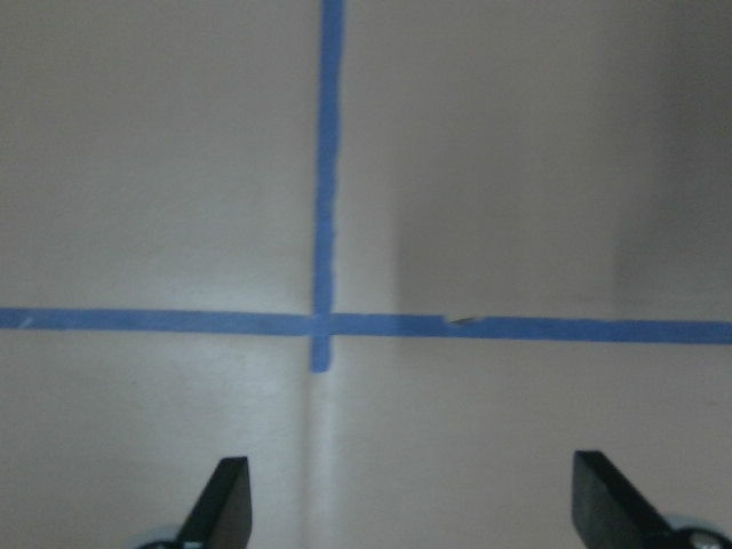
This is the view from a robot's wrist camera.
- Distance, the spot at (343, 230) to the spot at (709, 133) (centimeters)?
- 15.6 cm
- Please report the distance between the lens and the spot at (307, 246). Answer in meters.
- 0.234 m
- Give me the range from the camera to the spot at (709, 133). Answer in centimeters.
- 21.7 cm
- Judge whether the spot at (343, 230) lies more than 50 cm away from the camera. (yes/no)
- no
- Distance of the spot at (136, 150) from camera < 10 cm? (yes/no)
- no
